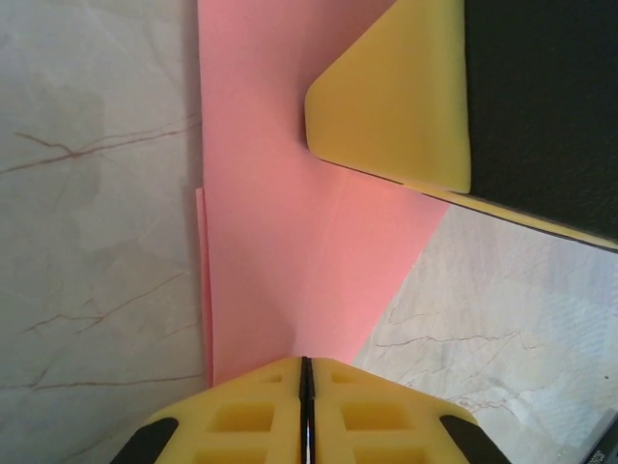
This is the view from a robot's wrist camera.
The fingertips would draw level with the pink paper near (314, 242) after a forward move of 1.7 cm.
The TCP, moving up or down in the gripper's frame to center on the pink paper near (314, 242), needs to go 2.8 cm up.
